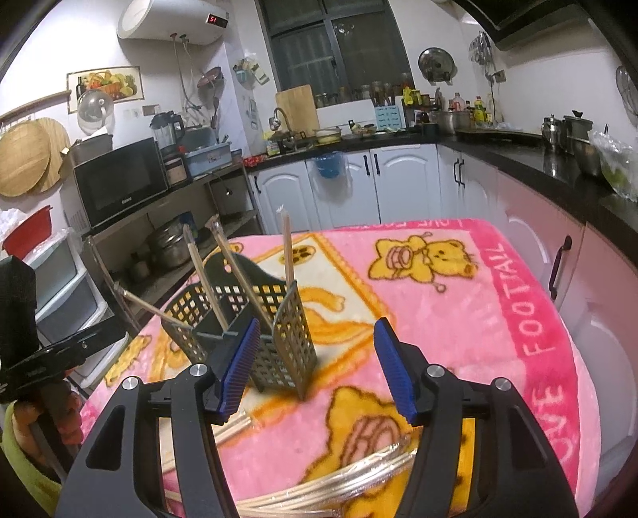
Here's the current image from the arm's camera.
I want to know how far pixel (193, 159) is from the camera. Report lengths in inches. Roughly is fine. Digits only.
47
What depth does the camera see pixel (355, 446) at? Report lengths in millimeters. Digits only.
193
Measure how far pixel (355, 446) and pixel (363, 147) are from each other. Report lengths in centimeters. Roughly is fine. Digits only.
145
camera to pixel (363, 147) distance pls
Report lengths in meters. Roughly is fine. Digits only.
1.33
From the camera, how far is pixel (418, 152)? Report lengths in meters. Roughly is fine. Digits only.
1.25
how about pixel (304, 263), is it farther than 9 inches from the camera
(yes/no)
yes
